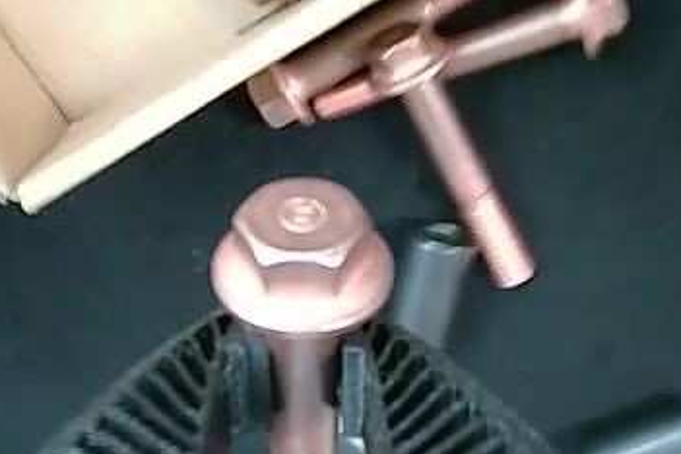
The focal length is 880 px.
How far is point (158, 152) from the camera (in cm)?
22.0
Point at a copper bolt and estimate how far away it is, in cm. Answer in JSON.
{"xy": [284, 90], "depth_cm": 20.0}
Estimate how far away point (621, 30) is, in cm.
20.1
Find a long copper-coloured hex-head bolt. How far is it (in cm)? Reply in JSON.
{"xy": [408, 55], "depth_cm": 19.5}
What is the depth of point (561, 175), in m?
0.213
